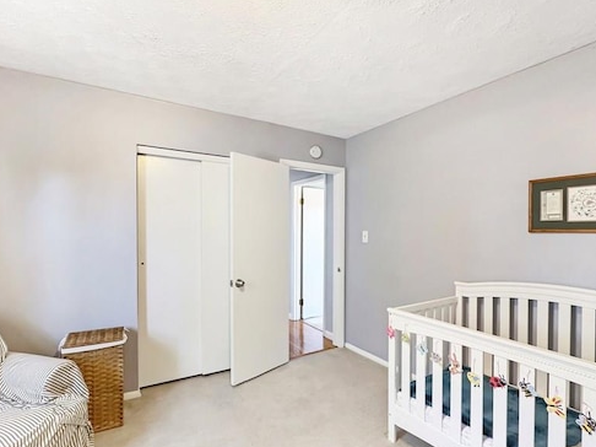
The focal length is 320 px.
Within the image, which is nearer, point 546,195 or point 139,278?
point 546,195

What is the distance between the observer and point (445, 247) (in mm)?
2480

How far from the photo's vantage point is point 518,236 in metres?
2.03

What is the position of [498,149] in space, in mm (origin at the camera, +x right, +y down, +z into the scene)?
(1362, -498, 2157)

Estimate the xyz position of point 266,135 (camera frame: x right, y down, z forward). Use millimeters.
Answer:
(-288, -818, 3096)

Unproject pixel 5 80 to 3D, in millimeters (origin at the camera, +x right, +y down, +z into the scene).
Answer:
(-1850, -899, 2168)

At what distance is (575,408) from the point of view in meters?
1.71

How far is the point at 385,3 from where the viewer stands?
1476mm

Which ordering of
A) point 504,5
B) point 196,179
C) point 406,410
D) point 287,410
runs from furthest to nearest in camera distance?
1. point 196,179
2. point 287,410
3. point 406,410
4. point 504,5

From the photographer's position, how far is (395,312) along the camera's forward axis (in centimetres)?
188

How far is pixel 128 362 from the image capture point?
97.3 inches

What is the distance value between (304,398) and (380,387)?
0.65 metres

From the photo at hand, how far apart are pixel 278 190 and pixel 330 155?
0.81 m

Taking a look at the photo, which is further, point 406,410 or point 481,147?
point 481,147

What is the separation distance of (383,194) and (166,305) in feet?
7.12

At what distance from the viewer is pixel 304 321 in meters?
4.58

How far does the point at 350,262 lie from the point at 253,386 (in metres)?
1.58

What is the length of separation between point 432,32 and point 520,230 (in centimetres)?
131

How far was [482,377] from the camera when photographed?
145 centimetres

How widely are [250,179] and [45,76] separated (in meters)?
1.51

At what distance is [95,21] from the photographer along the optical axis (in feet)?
5.46

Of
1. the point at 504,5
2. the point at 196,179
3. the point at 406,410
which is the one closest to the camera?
the point at 504,5

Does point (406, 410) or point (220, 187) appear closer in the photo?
point (406, 410)
